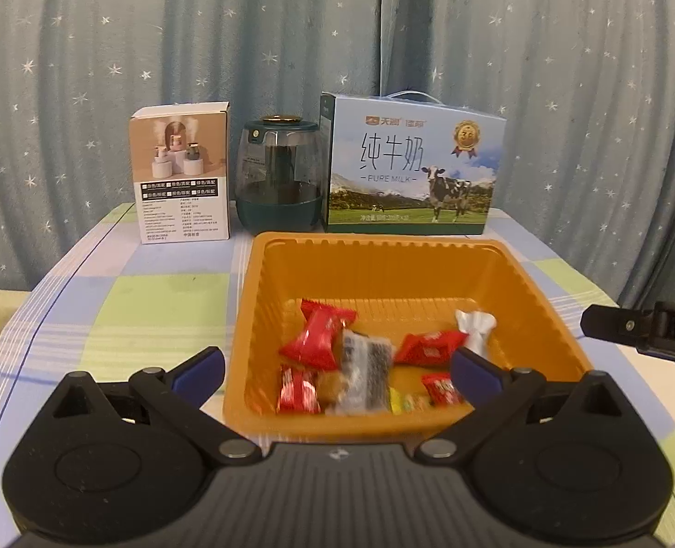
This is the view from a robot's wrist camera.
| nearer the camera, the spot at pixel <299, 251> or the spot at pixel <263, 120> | the spot at pixel <299, 251> |
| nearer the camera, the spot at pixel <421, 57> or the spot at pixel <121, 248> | the spot at pixel <121, 248> |
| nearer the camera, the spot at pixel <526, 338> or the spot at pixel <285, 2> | the spot at pixel <526, 338> |
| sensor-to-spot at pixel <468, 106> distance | 24.9 in |
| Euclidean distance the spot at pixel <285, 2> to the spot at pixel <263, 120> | 13.5 in |
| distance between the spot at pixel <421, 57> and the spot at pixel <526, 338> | 21.8 in |
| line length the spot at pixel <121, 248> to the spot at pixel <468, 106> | 27.8 in |
